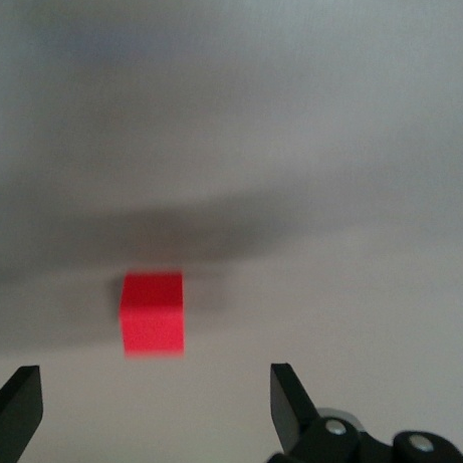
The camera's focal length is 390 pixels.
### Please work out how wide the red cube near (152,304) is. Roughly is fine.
4 cm

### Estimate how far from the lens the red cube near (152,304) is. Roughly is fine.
22 cm

